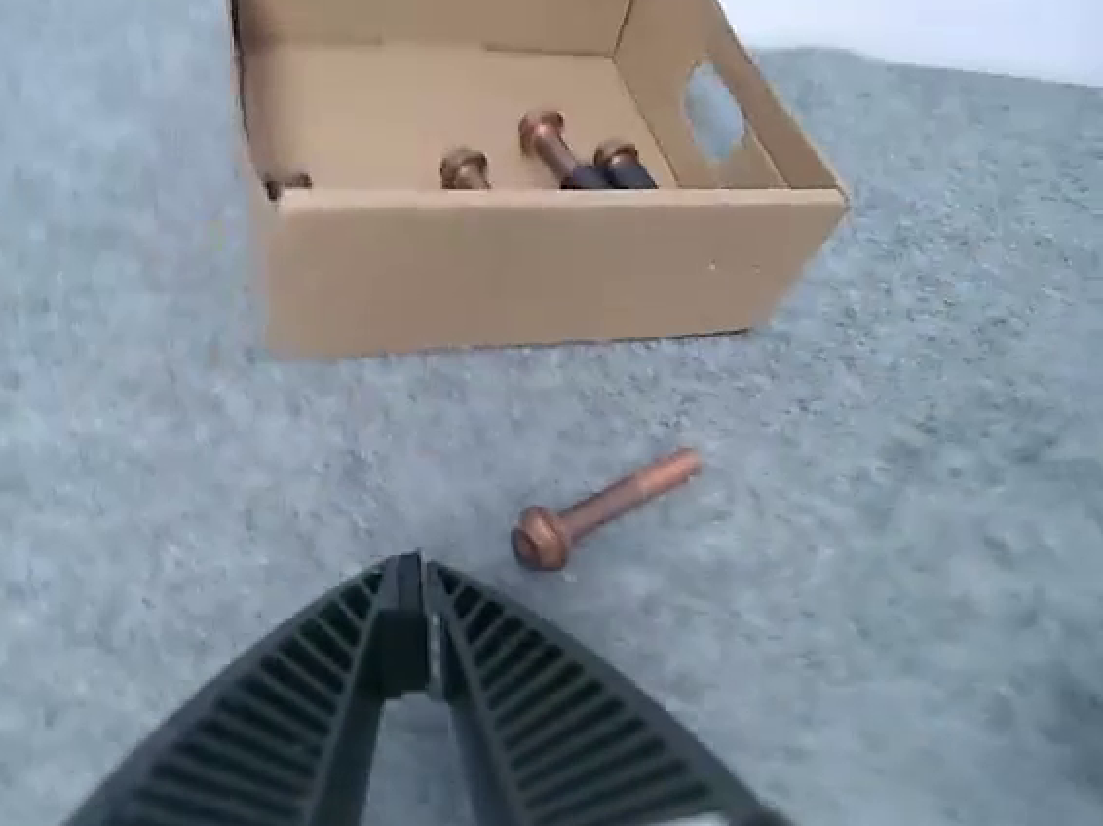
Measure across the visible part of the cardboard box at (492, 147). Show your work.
Real span ≈ 20.6 cm
Opposite edges: (249, 162), (799, 129)
Span in pixels = √((799 - 249)² + (162 - 129)²) = 551 px
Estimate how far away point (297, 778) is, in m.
0.085
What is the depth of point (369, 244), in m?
0.257
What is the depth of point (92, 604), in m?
0.233
